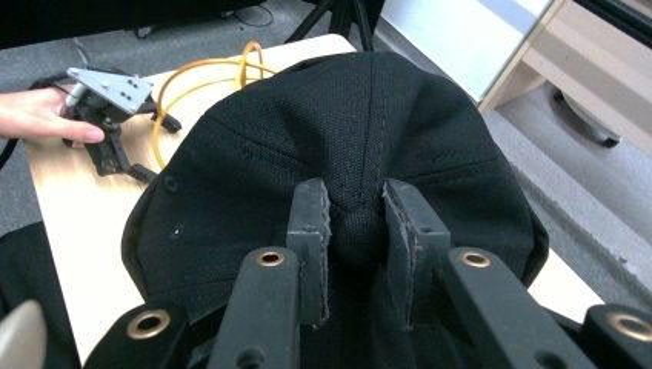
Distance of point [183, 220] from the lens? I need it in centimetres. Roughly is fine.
14

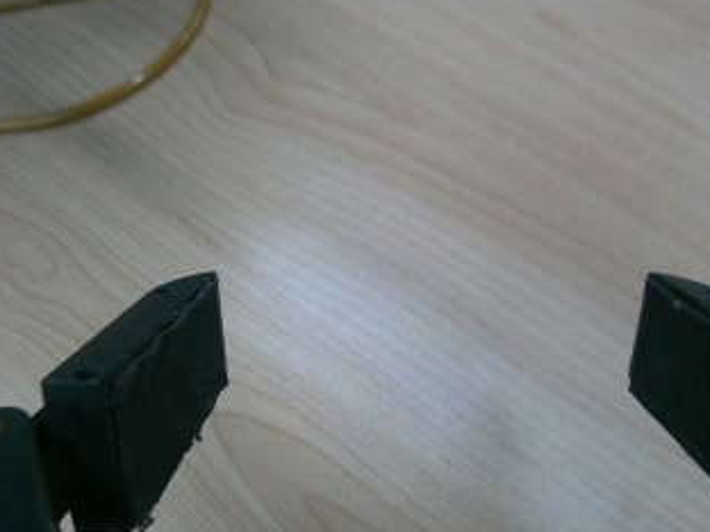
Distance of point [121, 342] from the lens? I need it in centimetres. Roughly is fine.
7

